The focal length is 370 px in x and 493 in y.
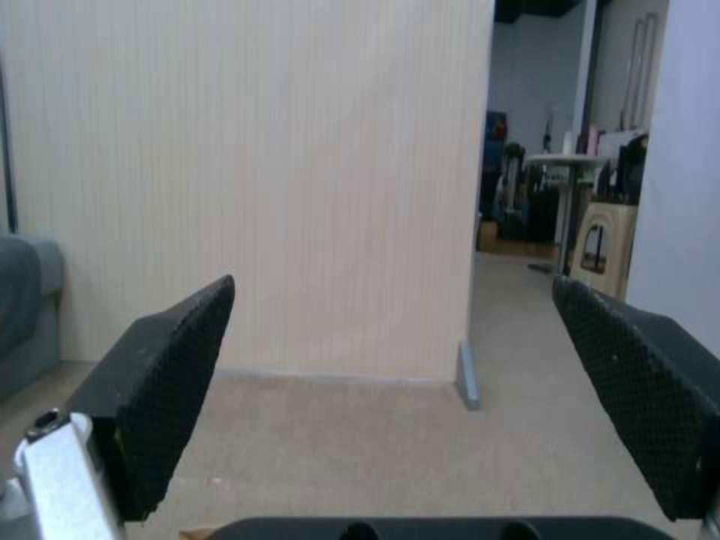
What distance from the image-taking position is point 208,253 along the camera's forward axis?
1.063 meters

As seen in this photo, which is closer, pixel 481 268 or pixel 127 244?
pixel 127 244

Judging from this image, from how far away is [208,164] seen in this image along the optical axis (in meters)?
1.017

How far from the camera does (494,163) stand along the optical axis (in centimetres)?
583.5

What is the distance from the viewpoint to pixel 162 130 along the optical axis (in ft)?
3.273

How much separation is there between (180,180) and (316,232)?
1.285ft

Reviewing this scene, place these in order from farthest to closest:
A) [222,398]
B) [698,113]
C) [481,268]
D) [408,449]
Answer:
[481,268] → [698,113] → [222,398] → [408,449]

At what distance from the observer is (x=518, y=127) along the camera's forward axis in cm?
593.3

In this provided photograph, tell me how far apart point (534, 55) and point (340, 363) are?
606.4cm

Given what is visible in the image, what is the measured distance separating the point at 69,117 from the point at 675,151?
214.8 centimetres

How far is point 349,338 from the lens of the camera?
1.122 meters

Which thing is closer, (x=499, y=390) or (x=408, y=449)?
(x=408, y=449)

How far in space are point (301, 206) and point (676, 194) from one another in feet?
5.017

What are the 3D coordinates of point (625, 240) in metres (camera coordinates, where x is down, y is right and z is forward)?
(-0.102, 1.315, 1.800)

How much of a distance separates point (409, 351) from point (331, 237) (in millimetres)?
356

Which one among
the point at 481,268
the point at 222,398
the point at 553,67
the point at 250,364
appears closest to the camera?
the point at 222,398

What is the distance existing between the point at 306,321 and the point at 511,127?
576.1 centimetres

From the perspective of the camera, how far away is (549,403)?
1.064 meters

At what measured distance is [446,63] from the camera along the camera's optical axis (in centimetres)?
98.0

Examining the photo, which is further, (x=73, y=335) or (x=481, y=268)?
(x=481, y=268)

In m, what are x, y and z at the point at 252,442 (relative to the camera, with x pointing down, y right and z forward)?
(0.293, -0.239, 0.821)

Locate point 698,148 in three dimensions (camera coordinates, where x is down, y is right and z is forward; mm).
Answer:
(-345, 1312, 1413)

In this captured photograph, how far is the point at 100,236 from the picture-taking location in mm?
1046
